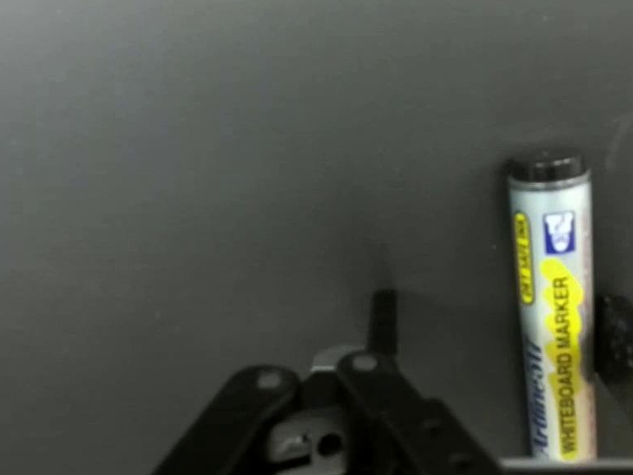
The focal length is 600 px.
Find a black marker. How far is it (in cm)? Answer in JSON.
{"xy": [559, 316], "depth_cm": 15.0}
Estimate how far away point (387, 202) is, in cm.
15.7
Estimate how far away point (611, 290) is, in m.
0.17
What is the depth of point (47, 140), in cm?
14.8
